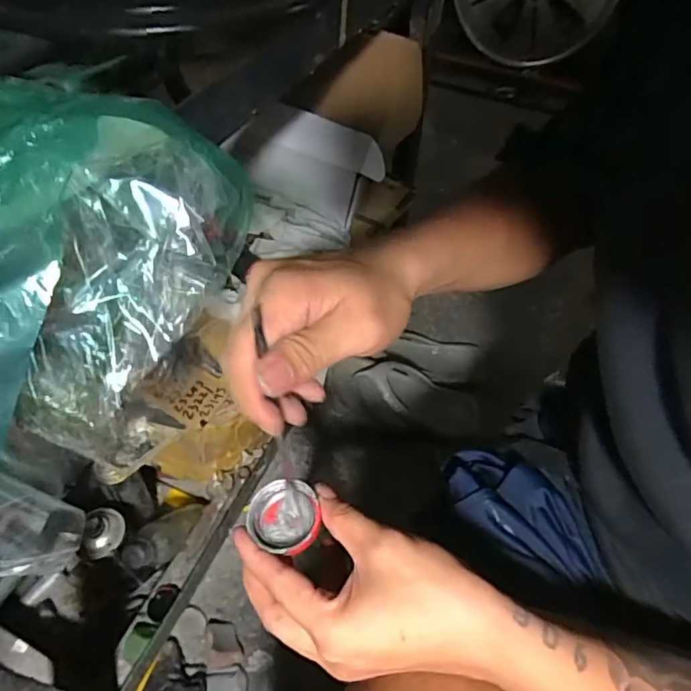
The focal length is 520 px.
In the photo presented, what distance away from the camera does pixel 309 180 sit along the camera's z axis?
69.5 centimetres

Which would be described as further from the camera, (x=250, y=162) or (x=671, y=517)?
(x=250, y=162)

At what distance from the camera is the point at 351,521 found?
30.7cm

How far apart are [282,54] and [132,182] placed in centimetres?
29.9

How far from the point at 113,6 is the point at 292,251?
1.120 ft

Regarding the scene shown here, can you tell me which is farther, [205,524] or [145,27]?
[205,524]

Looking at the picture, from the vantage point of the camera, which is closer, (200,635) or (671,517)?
(671,517)

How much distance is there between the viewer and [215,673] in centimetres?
68.3

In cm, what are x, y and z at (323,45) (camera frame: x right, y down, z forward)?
(-2.1, -27.7, 47.8)

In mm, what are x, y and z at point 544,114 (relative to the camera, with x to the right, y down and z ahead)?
(688, -802, 1793)

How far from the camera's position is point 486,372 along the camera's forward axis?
1046 millimetres

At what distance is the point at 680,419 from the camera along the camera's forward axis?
0.899 ft

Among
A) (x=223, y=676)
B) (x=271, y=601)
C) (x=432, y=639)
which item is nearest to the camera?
(x=432, y=639)

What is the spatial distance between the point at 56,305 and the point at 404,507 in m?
0.71

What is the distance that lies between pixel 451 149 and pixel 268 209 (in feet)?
3.84

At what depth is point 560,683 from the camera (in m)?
0.26

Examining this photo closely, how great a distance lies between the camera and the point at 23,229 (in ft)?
0.51

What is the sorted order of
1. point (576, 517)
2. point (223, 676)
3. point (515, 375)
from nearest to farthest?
point (576, 517) → point (223, 676) → point (515, 375)

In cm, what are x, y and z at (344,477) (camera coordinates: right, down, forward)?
(-0.2, 22.8, 89.0)

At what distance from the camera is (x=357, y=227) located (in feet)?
2.58

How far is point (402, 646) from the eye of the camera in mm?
265

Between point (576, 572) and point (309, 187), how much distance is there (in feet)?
1.78
